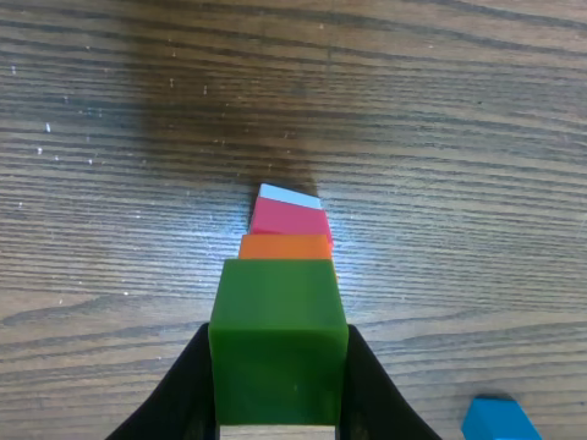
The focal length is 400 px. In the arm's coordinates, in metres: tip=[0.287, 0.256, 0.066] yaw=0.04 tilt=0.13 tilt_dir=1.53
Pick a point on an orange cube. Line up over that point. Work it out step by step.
Orange cube: pixel (286, 247)
Spot straight below the gripper: (276, 347)
Gap right in the picture ≈ 0.003 m
Gap up in the picture ≈ 0.016 m
Picture right, in the arm's axes = (cos(yaw), sin(yaw)) = (cos(0.04), sin(0.04)) = (0.999, 0.040)
Picture up, in the arm's axes = (-sin(yaw), cos(yaw)) = (-0.040, 0.999)
Move = gap right × picture right + gap up × picture up = 0.003 × (0.999, 0.040) + 0.016 × (-0.040, 0.999) = (0.002, 0.016) m
New position = tip + move = (0.287, 0.256) + (0.002, 0.016) = (0.289, 0.272) m
Length of the move = √(0.002² + 0.016²) = 0.016 m
Lined up before moving (within 0.02 m)? 0.016 < 0.02, so yes
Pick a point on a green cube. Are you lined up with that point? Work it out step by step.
Green cube: pixel (278, 311)
Spot straight below the gripper: (276, 347)
Gap right in the picture ≈ 0.000 m
Gap up in the picture ≈ 0.017 m
Picture right, in the arm's axes = (cos(yaw), sin(yaw)) = (cos(0.04), sin(0.04)) = (0.999, 0.040)
Picture up, in the arm's axes = (-sin(yaw), cos(yaw)) = (-0.040, 0.999)
Move = gap right × picture right + gap up × picture up = 0.000 × (0.999, 0.040) + 0.017 × (-0.040, 0.999) = (-0.001, 0.017) m
New position = tip + move = (0.287, 0.256) + (-0.001, 0.017) = (0.286, 0.273) m
Length of the move = √((-0.001)² + 0.017²) = 0.017 m
Lined up (within 0.02 m)? 0.017 < 0.02, so yes
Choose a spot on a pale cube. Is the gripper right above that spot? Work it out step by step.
Pale cube: pixel (289, 196)
Spot straight below the gripper: (276, 347)
Gap right in the picture ≈ 0.005 m
Gap up in the picture ≈ 0.016 m
Picture right, in the arm's axes = (cos(yaw), sin(yaw)) = (cos(0.04), sin(0.04)) = (0.999, 0.040)
Picture up, in the arm's axes = (-sin(yaw), cos(yaw)) = (-0.040, 0.999)
Move = gap right × picture right + gap up × picture up = 0.005 × (0.999, 0.040) + 0.016 × (-0.040, 0.999) = (0.004, 0.016) m
New position = tip + move = (0.287, 0.256) + (0.004, 0.016) = (0.291, 0.272) m
Length of the move = √(0.004² + 0.016²) = 0.016 m
Lined up (within 0.02 m)? 0.016 < 0.02, so yes
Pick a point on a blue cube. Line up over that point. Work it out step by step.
Blue cube: pixel (498, 419)
Spot straight below the gripper: (276, 347)
Gap right in the picture ≈ 0.118 m
Gap up in the picture ≈ -0.105 m
Picture right, in the arm's axes = (cos(yaw), sin(yaw)) = (cos(0.04), sin(0.04)) = (0.999, 0.040)
Picture up, in the arm's axes = (-sin(yaw), cos(yaw)) = (-0.040, 0.999)
Move = gap right × picture right + gap up × picture up = 0.118 × (0.999, 0.040) + (-0.105) × (-0.040, 0.999) = (0.122, -0.100) m
New position = tip + move = (0.287, 0.256) + (0.122, -0.100) = (0.409, 0.156) m
Length of the move = √(0.122² + (-0.100)²) = 0.158 m
Lined up before moving (within 0.02 m)? 0.158 ≥ 0.02, so no
